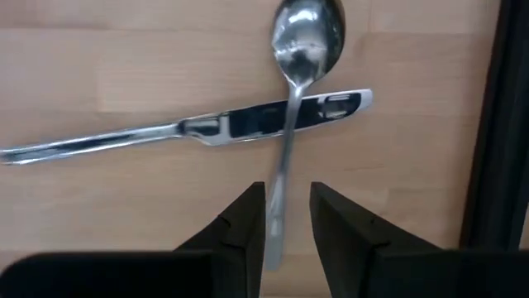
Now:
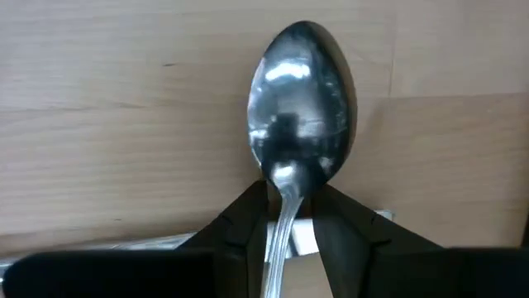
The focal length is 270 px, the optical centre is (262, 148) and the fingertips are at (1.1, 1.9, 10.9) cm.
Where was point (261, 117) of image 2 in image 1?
[283, 45]
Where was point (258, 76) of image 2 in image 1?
[283, 18]
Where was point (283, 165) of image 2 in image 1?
[298, 77]
